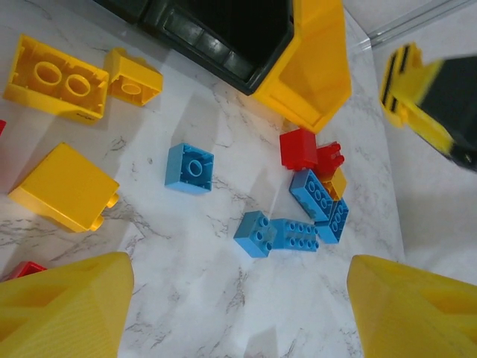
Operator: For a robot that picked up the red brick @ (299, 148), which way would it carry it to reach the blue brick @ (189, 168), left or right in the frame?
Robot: left
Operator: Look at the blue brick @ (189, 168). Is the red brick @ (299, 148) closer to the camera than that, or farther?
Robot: farther
